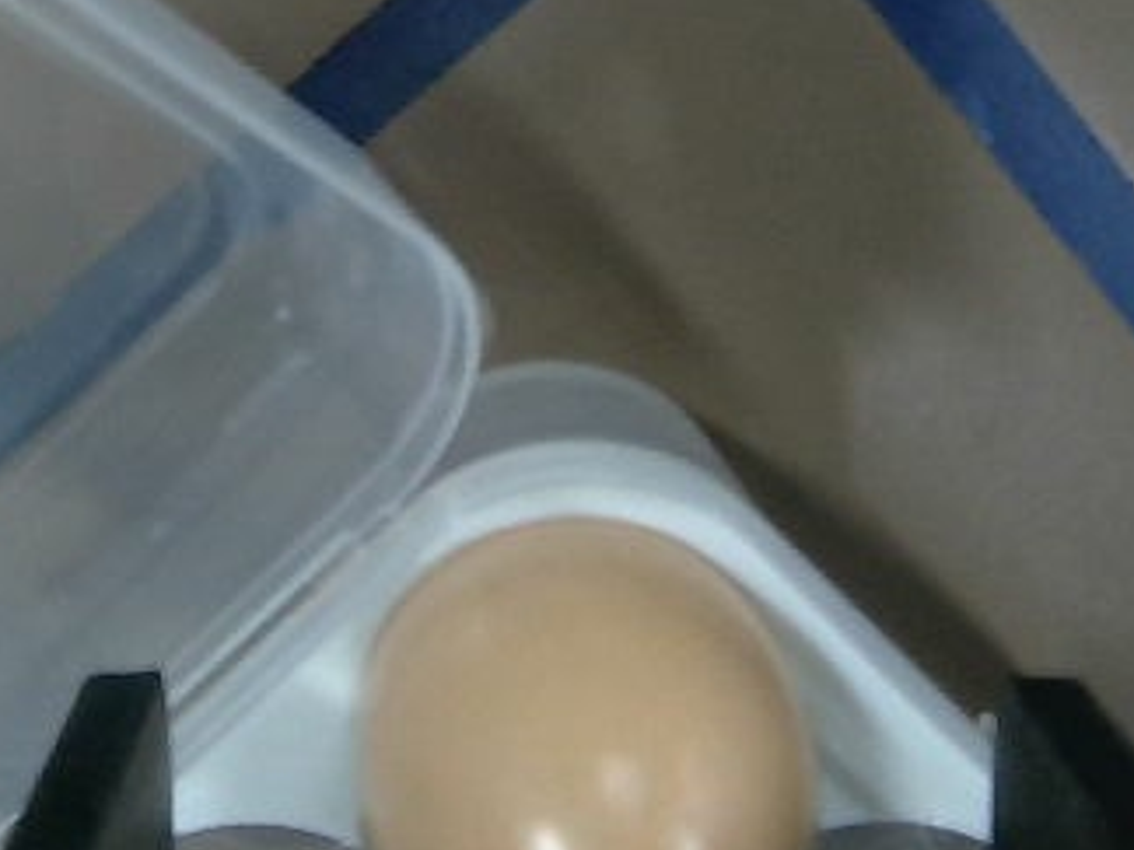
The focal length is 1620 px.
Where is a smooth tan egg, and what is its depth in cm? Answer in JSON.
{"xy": [582, 729], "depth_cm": 13.0}
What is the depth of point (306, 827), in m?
0.16
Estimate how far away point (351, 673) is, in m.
0.15
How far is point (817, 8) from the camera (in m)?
0.17
